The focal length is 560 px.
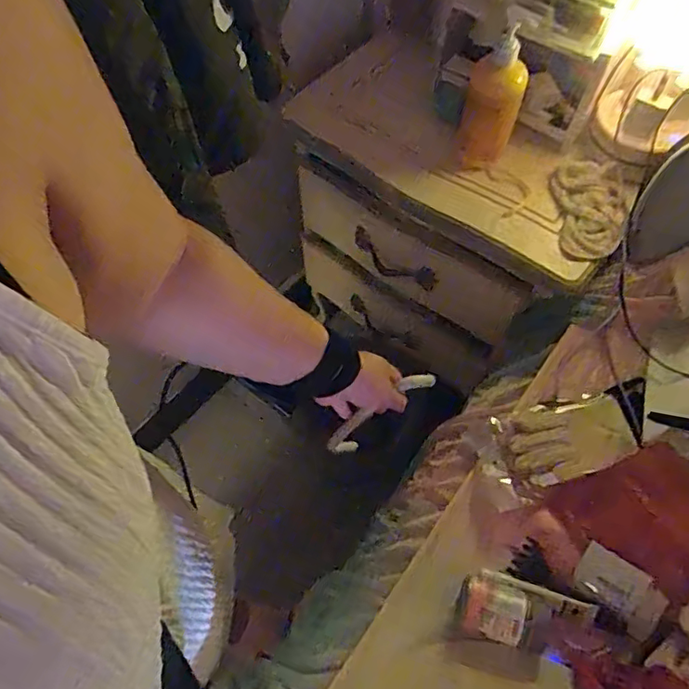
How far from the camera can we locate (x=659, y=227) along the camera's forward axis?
0.71 metres

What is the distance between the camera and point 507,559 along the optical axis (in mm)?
621

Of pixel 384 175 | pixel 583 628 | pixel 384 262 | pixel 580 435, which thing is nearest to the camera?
pixel 583 628

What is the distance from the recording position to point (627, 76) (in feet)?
2.59

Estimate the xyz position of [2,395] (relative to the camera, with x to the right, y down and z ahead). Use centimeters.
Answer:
(-9.1, 1.3, 14.7)

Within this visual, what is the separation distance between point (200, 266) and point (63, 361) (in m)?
0.20

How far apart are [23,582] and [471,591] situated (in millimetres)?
525

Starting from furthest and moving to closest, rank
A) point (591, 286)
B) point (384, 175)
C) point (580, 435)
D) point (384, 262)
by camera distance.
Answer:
point (384, 262) → point (384, 175) → point (591, 286) → point (580, 435)

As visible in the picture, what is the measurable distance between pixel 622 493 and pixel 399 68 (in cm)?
67.6

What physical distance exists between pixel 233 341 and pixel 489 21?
1.974 ft

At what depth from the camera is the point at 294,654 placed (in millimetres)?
601

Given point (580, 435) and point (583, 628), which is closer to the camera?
point (583, 628)

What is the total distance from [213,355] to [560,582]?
1.498 ft

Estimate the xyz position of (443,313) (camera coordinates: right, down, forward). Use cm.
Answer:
(16.3, -5.2, 91.8)

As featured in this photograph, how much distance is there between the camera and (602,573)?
0.60 meters

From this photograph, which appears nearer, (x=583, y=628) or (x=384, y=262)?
(x=583, y=628)

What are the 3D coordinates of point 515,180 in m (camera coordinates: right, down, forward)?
(0.240, -0.230, 0.779)

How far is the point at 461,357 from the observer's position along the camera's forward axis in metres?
0.95

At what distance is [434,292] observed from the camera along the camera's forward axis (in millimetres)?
901

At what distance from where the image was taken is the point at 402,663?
1.898 feet

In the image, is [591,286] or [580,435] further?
[591,286]

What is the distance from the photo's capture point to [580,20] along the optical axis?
68.7cm

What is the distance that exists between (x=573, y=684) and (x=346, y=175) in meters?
0.72
